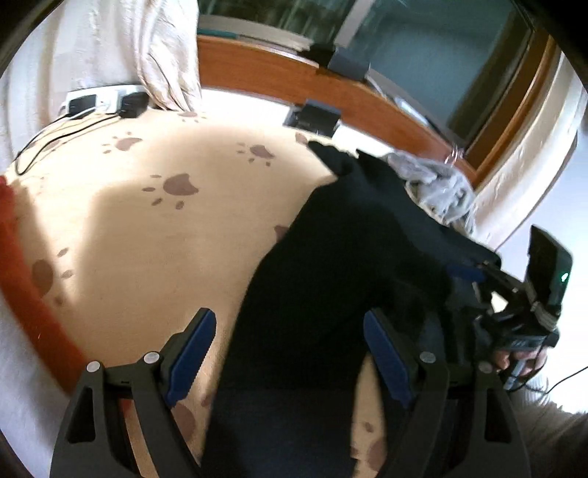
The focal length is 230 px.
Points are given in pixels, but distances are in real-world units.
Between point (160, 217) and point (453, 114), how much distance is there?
95.4 cm

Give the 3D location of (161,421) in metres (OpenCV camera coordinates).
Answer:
(-0.035, 0.047, 0.040)

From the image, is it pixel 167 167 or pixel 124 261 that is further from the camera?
pixel 167 167

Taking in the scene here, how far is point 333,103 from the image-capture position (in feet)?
1.38

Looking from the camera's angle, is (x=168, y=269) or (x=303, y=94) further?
(x=303, y=94)

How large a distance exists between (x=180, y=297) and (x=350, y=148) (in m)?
0.51

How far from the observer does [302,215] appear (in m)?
0.24

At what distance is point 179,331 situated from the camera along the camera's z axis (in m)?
0.14

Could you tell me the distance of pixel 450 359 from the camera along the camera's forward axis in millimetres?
194

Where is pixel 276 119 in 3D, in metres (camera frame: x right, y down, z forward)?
(-0.029, -0.281, 0.437)

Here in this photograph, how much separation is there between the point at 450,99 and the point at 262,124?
27.55 inches

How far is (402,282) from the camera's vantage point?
235 millimetres

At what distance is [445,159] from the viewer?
1.929ft

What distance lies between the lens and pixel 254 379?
13.1cm

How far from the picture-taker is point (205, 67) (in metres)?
0.31

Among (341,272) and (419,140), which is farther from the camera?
(419,140)

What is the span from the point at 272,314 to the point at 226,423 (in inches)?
3.48

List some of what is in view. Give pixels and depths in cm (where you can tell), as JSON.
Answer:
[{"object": "white power strip", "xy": [105, 100]}, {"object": "cream blanket", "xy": [154, 235], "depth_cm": 17.5}]
